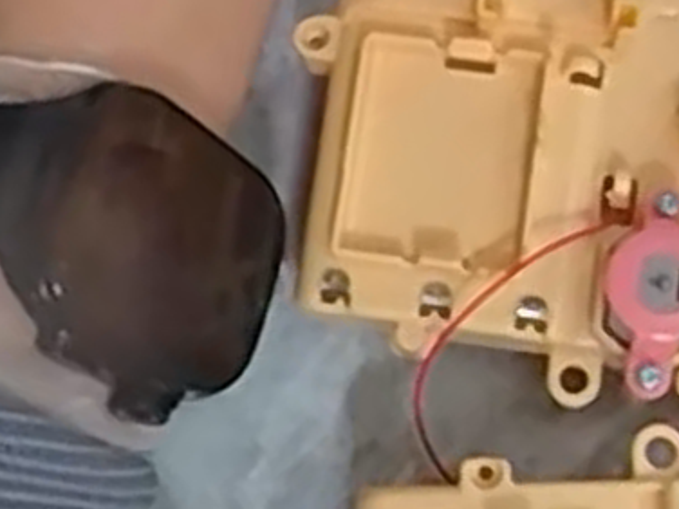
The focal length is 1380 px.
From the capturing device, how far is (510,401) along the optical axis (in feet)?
0.847

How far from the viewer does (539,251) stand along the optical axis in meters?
0.228

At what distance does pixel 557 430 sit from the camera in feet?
0.838

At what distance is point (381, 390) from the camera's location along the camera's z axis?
0.840 feet

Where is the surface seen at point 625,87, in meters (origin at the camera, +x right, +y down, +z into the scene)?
(0.050, -0.029, 0.239)

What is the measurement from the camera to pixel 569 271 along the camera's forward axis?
0.232 meters

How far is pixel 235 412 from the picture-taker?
0.256 m

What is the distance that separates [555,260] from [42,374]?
85mm

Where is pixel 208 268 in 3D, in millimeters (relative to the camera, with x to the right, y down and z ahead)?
(-23, 2, 245)

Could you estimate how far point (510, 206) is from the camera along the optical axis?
23.3cm

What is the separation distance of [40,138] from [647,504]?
0.363 feet

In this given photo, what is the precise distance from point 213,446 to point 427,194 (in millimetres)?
62

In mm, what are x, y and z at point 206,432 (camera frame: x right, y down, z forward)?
(-24, 32, 255)

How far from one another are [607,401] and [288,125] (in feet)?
0.267

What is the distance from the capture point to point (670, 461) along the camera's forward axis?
22.3 centimetres

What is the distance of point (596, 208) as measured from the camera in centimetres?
23.5

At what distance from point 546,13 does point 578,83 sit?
0.044ft

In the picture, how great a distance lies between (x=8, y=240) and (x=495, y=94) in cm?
8.7
